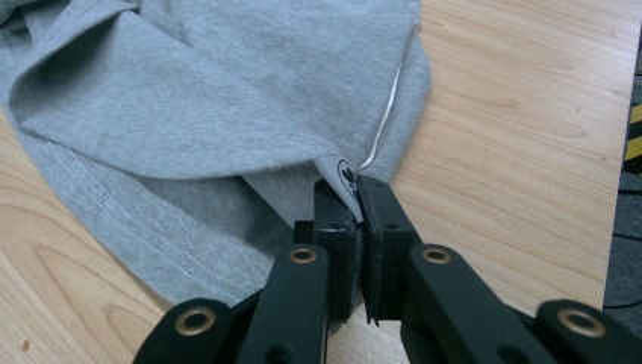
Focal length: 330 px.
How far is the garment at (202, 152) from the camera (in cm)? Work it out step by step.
Actual size ≈ 20.7 cm
Edges: (28, 152), (403, 152)
Size in the image = 403 − 28 = 375 px
Distance = focal length × actual size / size in the image = 330 × 20.7 / 375 = 18.2 cm
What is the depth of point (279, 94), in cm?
19.3
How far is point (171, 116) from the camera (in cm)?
17.1
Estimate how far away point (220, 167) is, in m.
0.135
